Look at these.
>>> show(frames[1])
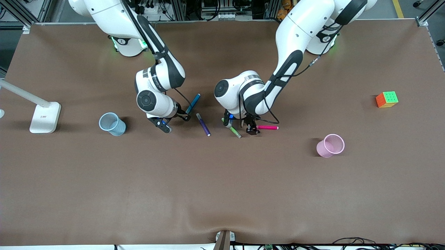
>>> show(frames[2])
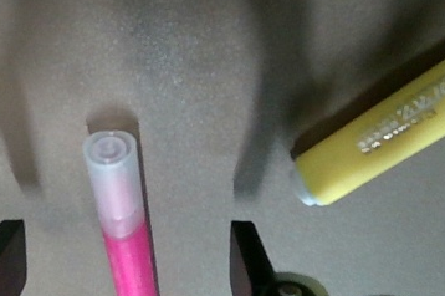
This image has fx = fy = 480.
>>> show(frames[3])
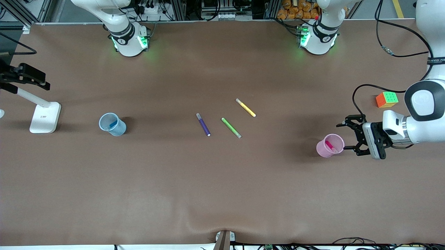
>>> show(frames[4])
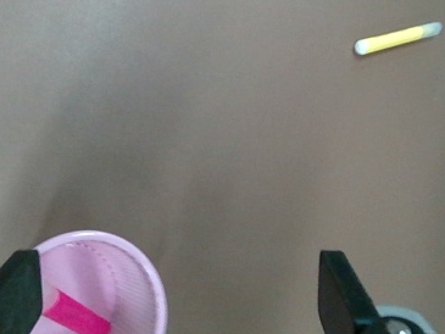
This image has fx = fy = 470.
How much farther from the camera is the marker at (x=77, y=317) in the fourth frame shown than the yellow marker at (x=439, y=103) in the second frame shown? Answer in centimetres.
16
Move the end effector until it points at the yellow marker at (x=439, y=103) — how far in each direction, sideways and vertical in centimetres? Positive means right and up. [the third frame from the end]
[+8, +6]
